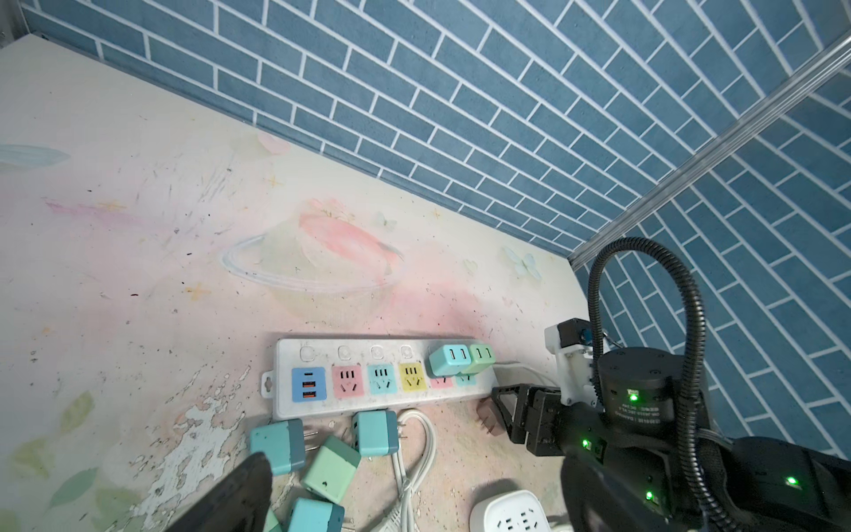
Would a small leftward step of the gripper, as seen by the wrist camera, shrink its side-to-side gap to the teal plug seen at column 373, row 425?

Yes

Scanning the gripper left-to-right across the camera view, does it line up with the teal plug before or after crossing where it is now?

Before

